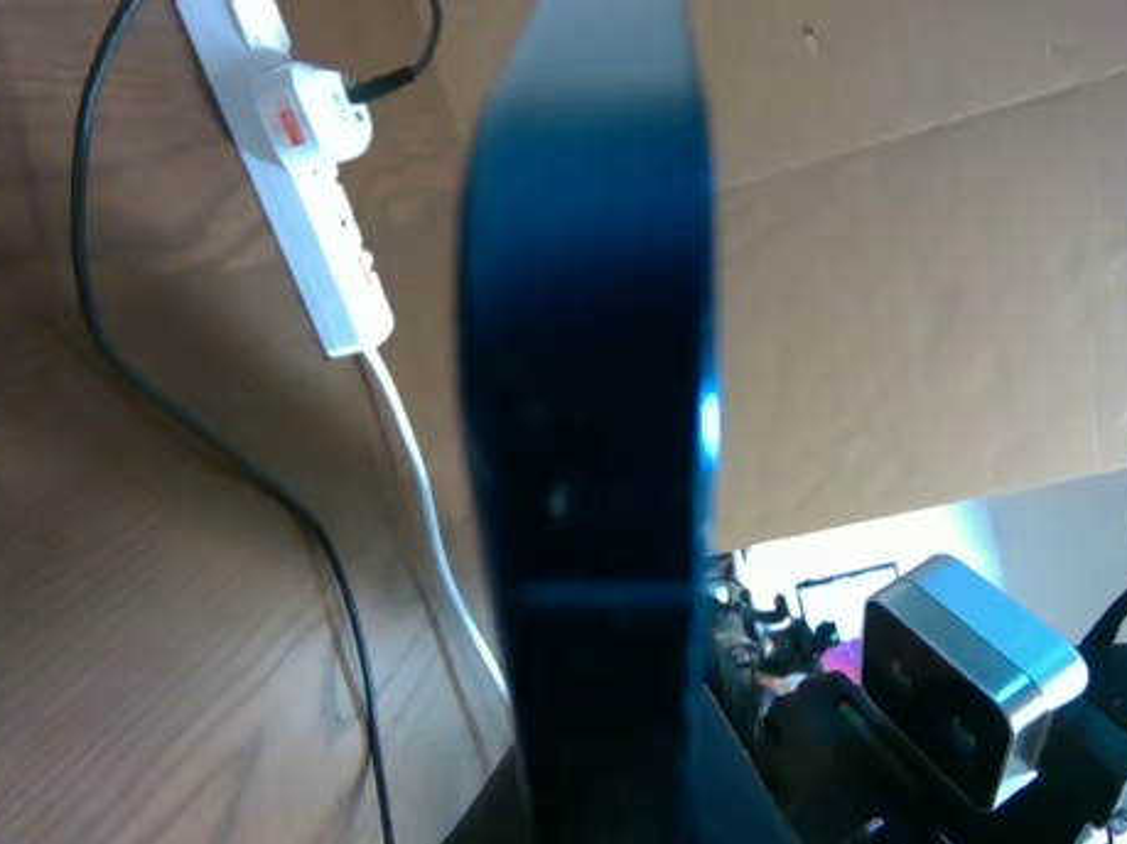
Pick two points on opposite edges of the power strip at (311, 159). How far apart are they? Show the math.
True span ≈ 6.6 cm
Endpoints: (255, 184), (369, 134)
Apparent span = √((369 − 255)² + (184 − 134)²) = 124 px
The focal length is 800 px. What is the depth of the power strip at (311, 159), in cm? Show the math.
Distance = focal length × true span ÷ apparent span = 800 × 6.6 ÷ 124 = 42.6 cm
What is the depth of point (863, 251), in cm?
83.9
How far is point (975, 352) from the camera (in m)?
0.866
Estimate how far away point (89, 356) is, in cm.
29.3
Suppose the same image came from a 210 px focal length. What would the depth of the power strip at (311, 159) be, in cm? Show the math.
Distance = focal length × true span ÷ apparent span = 210 × 6.6 ÷ 124 = 11.2 cm
